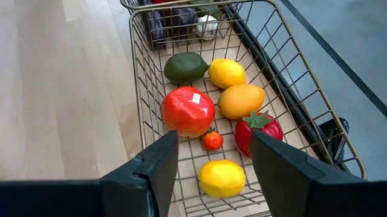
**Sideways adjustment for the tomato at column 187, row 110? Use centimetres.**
Left: 1.9 centimetres.

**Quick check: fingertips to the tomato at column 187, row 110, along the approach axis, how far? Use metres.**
0.165 metres.

